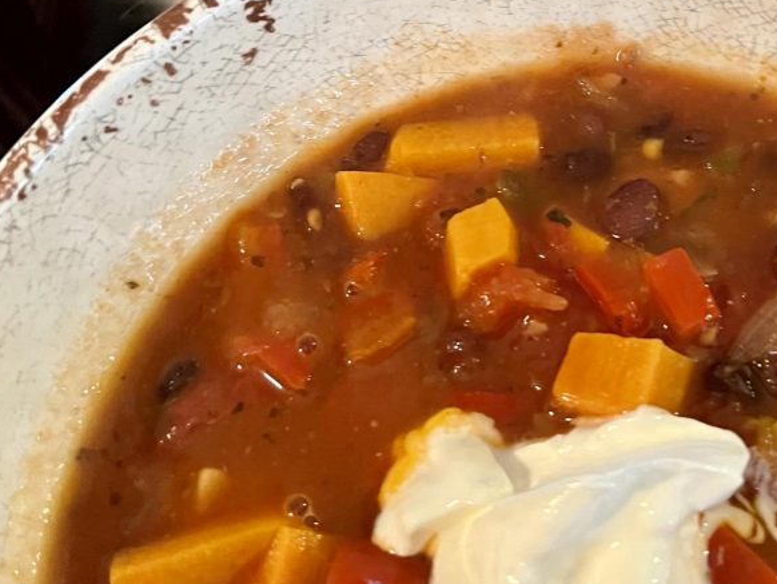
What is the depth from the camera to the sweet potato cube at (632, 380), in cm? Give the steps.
Edges: (557, 372), (690, 383)
Actual span across the view ≈ 2.1 cm
Span in the image = √((690 - 557)² + (383 - 372)²) = 133 px
Focal length ≈ 1450 px
Depth = focal length × actual span / span in the image = 1450 × 2.1 / 133 = 22.9 cm
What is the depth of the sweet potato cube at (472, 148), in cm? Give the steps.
Edges: (386, 152), (540, 140)
Actual span across the view ≈ 2.8 cm
Span in the image = √((540 - 386)² + (152 - 140)²) = 154 px
Depth = focal length × actual span / span in the image = 1450 × 2.8 / 154 = 26.4 cm
